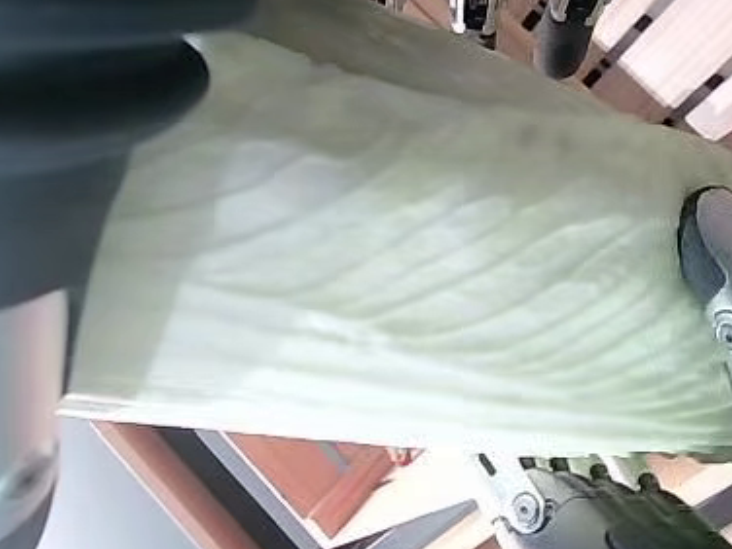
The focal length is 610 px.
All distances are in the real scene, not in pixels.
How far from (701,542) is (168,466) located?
2.374 ft

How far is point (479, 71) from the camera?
0.093m

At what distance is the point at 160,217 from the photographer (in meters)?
0.081

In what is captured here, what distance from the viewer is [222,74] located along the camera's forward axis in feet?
0.250

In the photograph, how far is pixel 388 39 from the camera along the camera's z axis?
0.290 ft

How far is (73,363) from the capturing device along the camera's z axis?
85 mm

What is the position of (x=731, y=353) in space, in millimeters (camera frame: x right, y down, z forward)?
(55, 12, 89)

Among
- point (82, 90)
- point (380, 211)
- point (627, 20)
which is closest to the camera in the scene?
point (82, 90)

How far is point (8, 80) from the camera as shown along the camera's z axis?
5.5cm

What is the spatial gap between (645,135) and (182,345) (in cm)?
8.2

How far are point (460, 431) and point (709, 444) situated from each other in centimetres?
5.7

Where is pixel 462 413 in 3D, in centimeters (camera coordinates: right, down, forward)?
(1.8, 2.5, 11.3)

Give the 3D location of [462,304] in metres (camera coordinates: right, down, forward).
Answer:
(0.015, 0.005, 0.094)

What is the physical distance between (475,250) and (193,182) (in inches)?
1.60

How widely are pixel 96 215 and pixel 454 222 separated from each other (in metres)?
0.046

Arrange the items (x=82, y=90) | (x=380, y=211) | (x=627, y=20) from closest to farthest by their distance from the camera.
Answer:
(x=82, y=90), (x=380, y=211), (x=627, y=20)

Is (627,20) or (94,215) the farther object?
(627,20)

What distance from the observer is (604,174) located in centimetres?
9.3

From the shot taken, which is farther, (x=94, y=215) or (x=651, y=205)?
(x=651, y=205)

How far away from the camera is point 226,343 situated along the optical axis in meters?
0.091

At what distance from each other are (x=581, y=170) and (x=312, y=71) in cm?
4.4

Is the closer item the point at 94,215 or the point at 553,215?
the point at 94,215

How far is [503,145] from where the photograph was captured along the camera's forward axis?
0.296 feet
